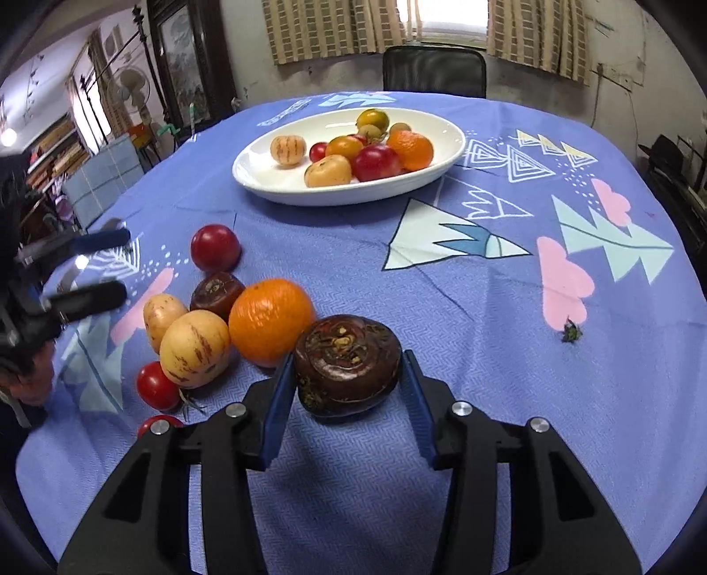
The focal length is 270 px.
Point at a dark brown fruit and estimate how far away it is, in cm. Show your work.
Position in the image: (347, 358)
Endpoints: (295, 368), (399, 363)
Span in pixels = √((399 − 295)² + (368 − 363)²) = 104 px
Actual span ≈ 4.3 cm
Depth = focal length × actual span ÷ span in pixels = 270 × 4.3 ÷ 104 = 11.2 cm
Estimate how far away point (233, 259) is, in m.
0.194
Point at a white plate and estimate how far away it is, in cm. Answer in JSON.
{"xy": [256, 170], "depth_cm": 28.1}
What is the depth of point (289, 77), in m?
1.168
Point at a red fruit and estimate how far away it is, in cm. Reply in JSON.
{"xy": [214, 244], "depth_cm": 18.1}
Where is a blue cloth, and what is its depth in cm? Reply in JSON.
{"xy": [543, 228], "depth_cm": 18.2}
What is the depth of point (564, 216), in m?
0.189
